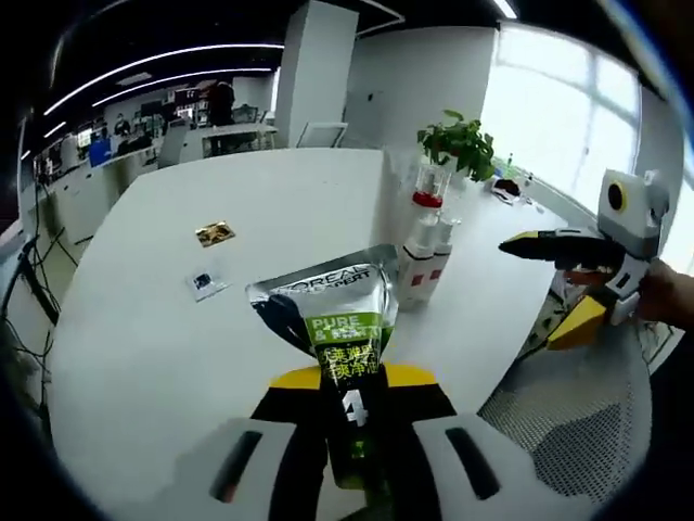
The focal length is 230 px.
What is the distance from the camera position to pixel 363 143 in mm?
3277

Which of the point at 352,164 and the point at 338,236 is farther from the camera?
the point at 352,164

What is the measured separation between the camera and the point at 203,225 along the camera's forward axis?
382 millimetres

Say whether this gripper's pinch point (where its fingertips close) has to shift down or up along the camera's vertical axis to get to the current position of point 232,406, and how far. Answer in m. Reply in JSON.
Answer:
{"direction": "down", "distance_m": 0.083}

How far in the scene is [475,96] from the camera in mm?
1764

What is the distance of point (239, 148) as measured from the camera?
2895mm

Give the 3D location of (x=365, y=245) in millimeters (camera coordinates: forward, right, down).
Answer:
(398, 24, -24)

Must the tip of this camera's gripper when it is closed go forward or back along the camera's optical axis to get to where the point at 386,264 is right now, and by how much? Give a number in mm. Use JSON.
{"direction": "forward", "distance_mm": 30}

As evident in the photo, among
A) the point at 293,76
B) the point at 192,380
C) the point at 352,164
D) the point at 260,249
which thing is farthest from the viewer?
the point at 293,76

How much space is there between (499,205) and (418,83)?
247.1cm

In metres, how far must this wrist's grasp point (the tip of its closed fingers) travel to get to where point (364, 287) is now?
0.038

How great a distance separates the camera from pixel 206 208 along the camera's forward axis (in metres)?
0.436

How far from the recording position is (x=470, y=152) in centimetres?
79.2

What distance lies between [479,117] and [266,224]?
8.444 feet

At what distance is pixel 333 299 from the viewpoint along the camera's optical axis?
129 mm

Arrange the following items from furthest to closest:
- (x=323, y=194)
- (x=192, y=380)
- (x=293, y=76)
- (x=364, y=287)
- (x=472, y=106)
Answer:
(x=293, y=76) > (x=472, y=106) > (x=323, y=194) > (x=192, y=380) > (x=364, y=287)

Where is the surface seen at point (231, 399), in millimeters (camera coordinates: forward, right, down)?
(161, -112, 129)

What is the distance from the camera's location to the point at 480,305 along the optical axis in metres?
0.312

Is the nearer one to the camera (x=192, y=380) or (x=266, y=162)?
(x=192, y=380)

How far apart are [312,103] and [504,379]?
310.6 cm

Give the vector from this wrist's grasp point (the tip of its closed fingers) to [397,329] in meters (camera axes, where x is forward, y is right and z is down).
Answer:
(0.137, 0.056, 0.032)

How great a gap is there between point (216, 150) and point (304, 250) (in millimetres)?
3360

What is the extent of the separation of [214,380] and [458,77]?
307.0 cm

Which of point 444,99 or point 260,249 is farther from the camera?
point 444,99

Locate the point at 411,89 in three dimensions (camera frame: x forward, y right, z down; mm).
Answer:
(2324, 777, -2229)

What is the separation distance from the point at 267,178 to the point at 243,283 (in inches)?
17.74

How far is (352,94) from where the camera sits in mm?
3103
